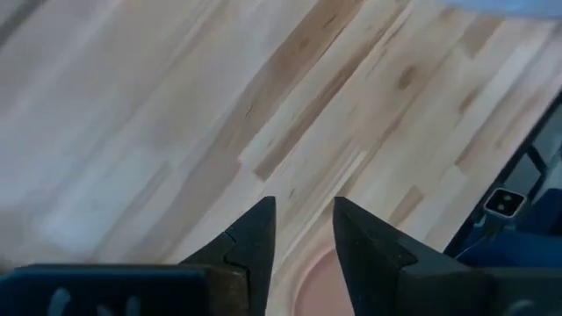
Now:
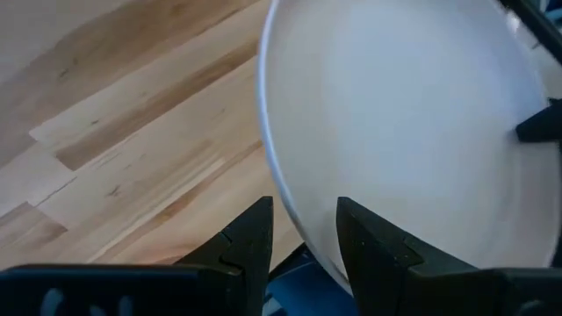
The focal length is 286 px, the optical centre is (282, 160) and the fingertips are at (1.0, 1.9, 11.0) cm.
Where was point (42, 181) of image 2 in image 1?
[248, 193]
